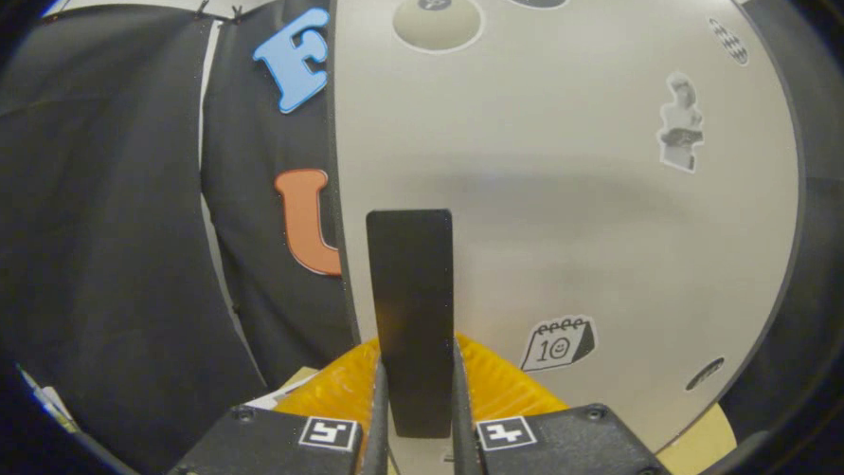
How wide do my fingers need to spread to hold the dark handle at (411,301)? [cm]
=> 3.0 centimetres.
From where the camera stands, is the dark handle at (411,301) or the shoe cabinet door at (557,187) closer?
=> The dark handle.
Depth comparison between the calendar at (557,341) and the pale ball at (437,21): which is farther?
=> The calendar.
